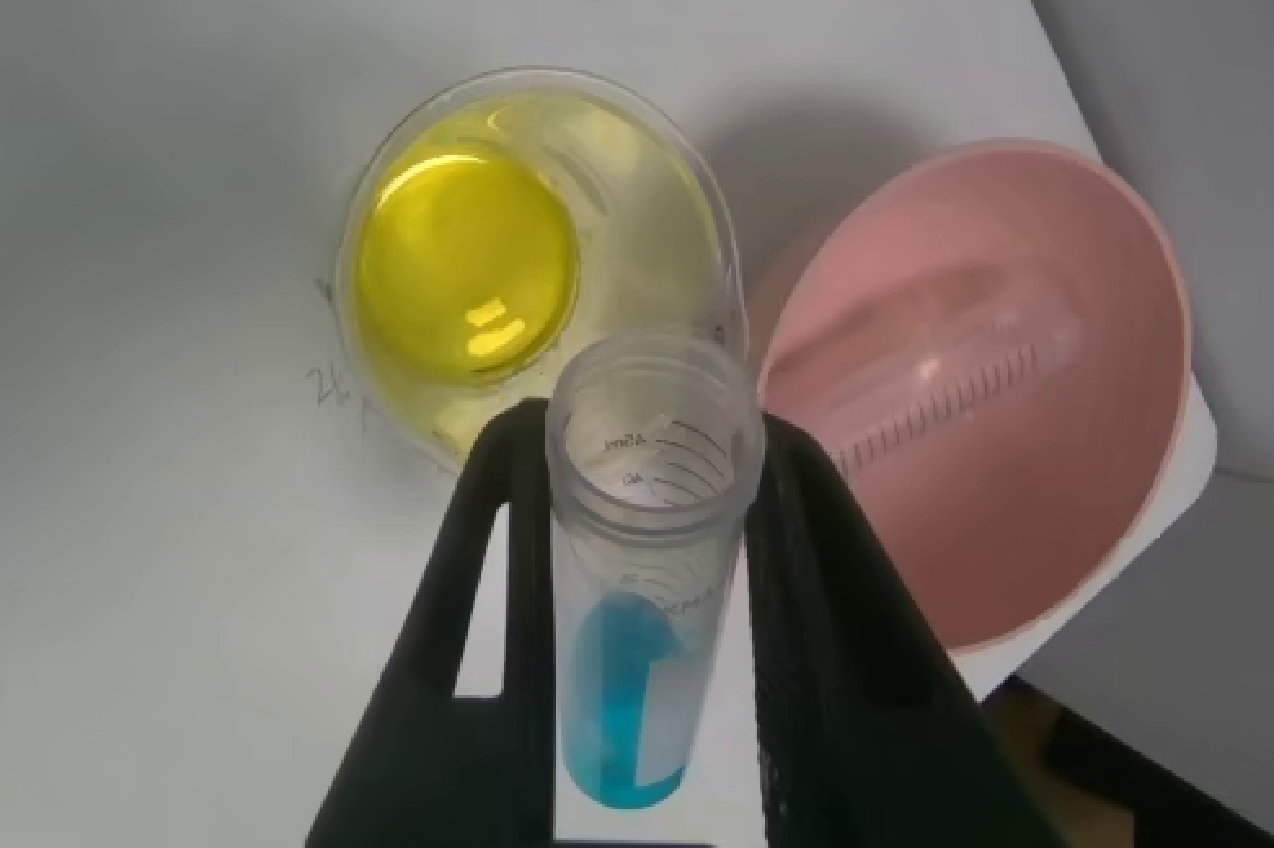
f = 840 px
Where should a robot be, right or left of the pink bowl at (x=1003, y=502), to push it away from the side edge of the picture it's nearest? right
Would turning the camera right reduce the error in centring the pink bowl at (x=1003, y=502)? yes
